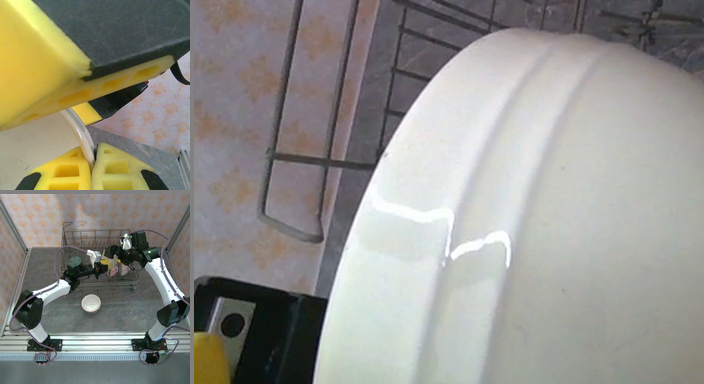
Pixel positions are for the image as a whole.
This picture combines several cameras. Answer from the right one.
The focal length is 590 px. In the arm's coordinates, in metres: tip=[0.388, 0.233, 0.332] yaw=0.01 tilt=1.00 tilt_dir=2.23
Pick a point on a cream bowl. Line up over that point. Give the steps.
Cream bowl: pixel (586, 279)
Going straight down, the gripper lands at: (519, 359)
Gap right in the picture ~ 0.025 m
Gap up in the picture ~ 0.012 m
Picture right, in the arm's axes = (cos(yaw), sin(yaw)) = (cos(0.01), sin(0.01)) = (1.000, 0.010)
Picture up, in the arm's axes = (-sin(yaw), cos(yaw)) = (-0.010, 1.000)
Move = gap right * picture right + gap up * picture up = 0.025 * (1.000, 0.010) + 0.012 * (-0.010, 1.000) = (0.025, 0.012) m
New position = tip + move = (0.388, 0.233) + (0.025, 0.012) = (0.413, 0.245) m
Length of the move = sqrt(0.025**2 + 0.012**2) = 0.028 m
Lined up before the move (within 0.02 m)? 0.028 >= 0.02, so no
